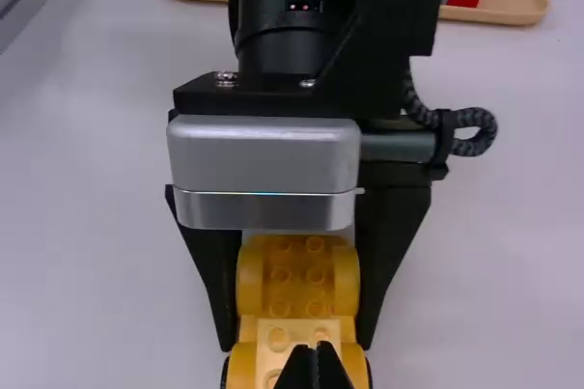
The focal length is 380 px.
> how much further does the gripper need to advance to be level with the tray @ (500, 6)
Close to 0.358 m.
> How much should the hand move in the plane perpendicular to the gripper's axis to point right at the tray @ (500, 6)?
0.185 m right and 0.106 m up to line up with the tray @ (500, 6).
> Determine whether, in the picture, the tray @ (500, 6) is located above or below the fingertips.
In the picture, the tray @ (500, 6) is above the fingertips.
